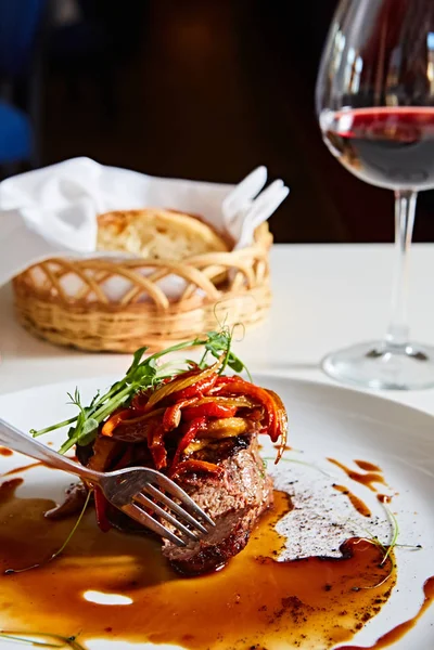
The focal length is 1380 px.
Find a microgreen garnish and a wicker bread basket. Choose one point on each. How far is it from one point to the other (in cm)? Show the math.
Microgreen garnish: at (141, 381), depth ≈ 75.3 cm
Wicker bread basket: at (143, 297), depth ≈ 95.9 cm
Offset in the image plane ≈ 5.1 cm
Depth offset = 95.9 − 75.3 = 20.6 cm
Straight-line distance = √(offset in the image plane² + depth offset²) = √(5.1² + 20.6²) = 21.2 cm
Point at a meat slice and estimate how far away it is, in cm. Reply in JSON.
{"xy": [225, 504], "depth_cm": 72.2}
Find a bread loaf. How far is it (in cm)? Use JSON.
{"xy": [157, 234], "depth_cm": 101.7}
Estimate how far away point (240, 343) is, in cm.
99.2
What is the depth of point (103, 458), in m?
0.727
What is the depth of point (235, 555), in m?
0.714
